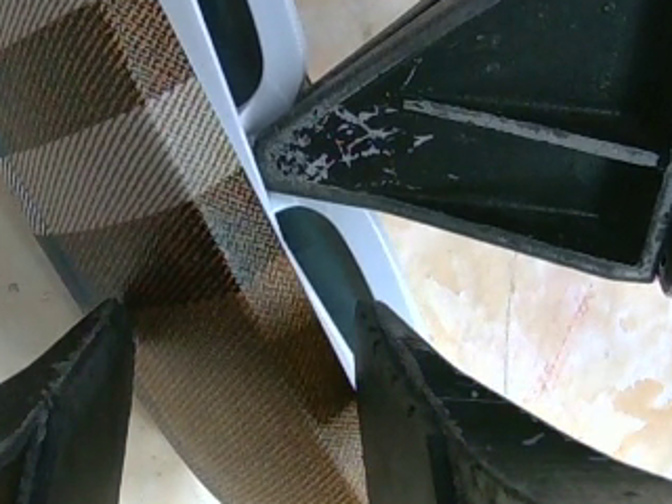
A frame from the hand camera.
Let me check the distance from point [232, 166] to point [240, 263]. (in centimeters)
1.5 cm
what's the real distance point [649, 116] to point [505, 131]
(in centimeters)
2.5 cm
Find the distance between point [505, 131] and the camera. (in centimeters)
15.4 cm
